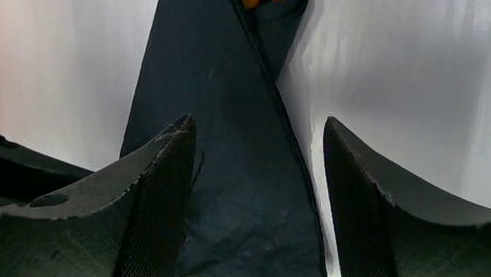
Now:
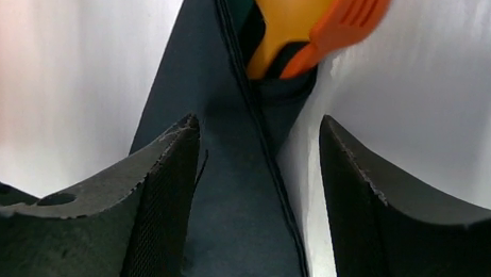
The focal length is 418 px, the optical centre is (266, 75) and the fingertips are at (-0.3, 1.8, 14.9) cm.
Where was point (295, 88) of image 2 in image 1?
[290, 8]
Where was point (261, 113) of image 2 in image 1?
[258, 37]
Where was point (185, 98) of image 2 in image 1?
[183, 34]
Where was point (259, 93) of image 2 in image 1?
[255, 17]
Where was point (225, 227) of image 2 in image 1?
[231, 166]
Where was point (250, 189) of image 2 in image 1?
[253, 120]
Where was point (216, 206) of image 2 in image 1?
[220, 144]
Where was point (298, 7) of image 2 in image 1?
out of view
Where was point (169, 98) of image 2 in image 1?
[168, 37]
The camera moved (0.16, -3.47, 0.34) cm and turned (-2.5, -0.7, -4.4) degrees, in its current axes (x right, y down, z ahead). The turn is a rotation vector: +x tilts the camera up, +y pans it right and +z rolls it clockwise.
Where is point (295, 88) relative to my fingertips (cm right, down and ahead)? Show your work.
In image 1: (290, 8)
Lens distortion: small
Corrected for the turn = (290, 8) rotated by (2.5, 0.7, 4.4) degrees = (301, -9)
Parallax in y = -9 - 88 = -97 px
Pixels from centre = -9 - 75 = -84 px
Depth = (focal length * move down - pixels from centre * move ahead) / parallax = (418 * (-3.47) - (-84) * 0.34) / (-97) = (-1450.46 - (-28.56)) / (-97) = -1421.9 / (-97) = 14.7 cm
Right of the camera = (x - centre x) * depth / focal length = (295 - 266) * 14.7 / 418 = 1.0 cm
Down from the camera = (y - centre y) * depth / focal length = (88 - 75) * 14.7 / 418 = 0.5 cm
From the fingertips = (right, down, depth) - fingertips = (1.0, 0.5, 14.7) - (-0.3, 1.8, 14.9) = (1.3, -1.3, -0.2) cm
Between the fingers? maybe
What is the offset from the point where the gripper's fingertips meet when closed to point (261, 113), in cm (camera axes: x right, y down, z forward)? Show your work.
In image 1: (258, 37)
Lens distortion: small
Corrected for the turn = (258, 37) rotated by (2.5, 0.7, 4.4) degrees = (267, 18)
Parallax in y = 18 - 113 = -95 px
Pixels from centre = 18 - 75 = -57 px
Depth = (focal length * move down - pixels from centre * move ahead) / parallax = (418 * (-3.47) - (-57) * 0.34) / (-95) = (-1450.46 - (-19.38)) / (-95) = -1431.08 / (-95) = 15.1 cm
Right of the camera = (x - centre x) * depth / focal length = (261 - 266) * 15.1 / 418 = -0.2 cm
Down from the camera = (y - centre y) * depth / focal length = (113 - 75) * 15.1 / 418 = 1.4 cm
From the fingertips = (right, down, depth) - fingertips = (-0.2, 1.4, 15.1) - (-0.3, 1.8, 14.9) = (0.1, -0.4, 0.2) cm
Between the fingers? yes
